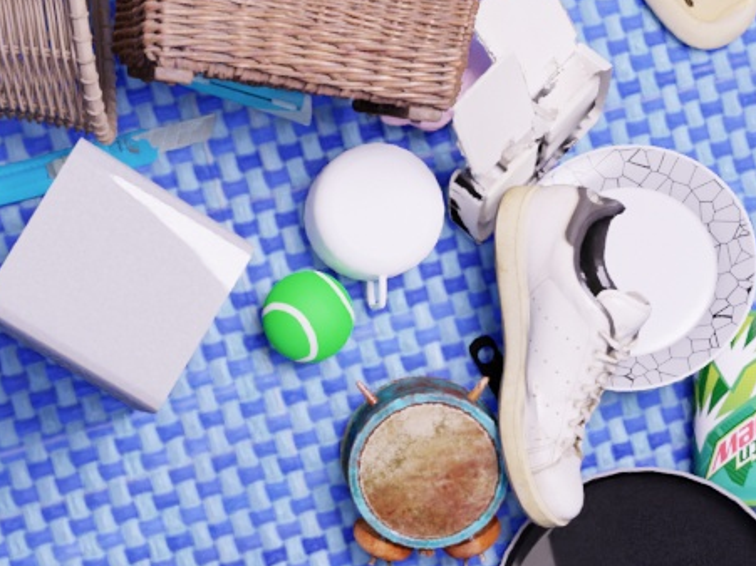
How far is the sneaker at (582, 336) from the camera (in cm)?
107.2
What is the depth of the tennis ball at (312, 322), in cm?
109.3
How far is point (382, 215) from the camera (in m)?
1.065
